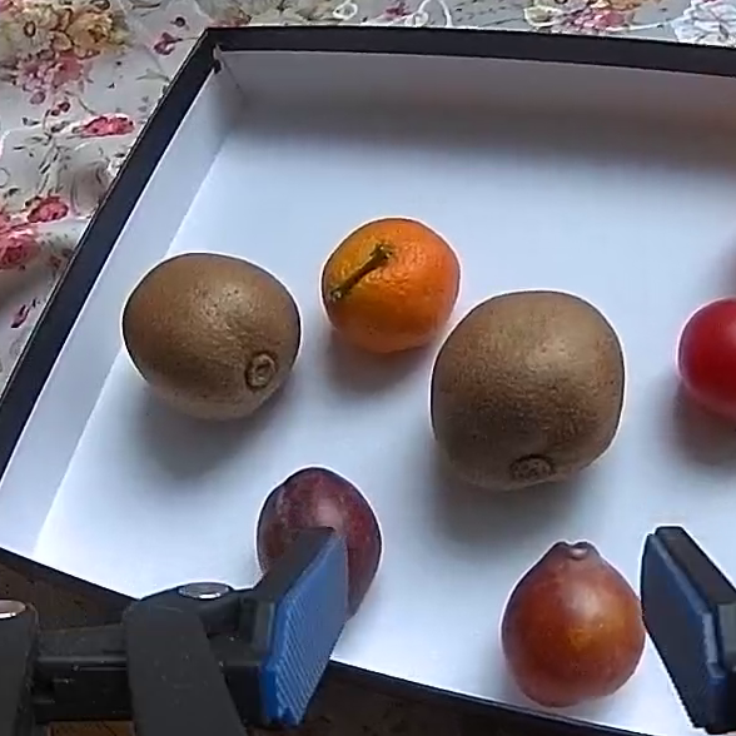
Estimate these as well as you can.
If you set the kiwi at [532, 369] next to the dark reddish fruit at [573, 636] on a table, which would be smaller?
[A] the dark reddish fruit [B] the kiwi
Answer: [A] the dark reddish fruit
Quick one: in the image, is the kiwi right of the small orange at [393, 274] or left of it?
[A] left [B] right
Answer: [B] right
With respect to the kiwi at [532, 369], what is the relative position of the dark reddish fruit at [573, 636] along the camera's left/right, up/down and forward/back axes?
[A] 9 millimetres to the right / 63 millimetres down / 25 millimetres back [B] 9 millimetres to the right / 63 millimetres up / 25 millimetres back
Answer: [A] 9 millimetres to the right / 63 millimetres down / 25 millimetres back
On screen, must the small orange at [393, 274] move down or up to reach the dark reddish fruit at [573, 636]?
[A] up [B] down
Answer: [B] down
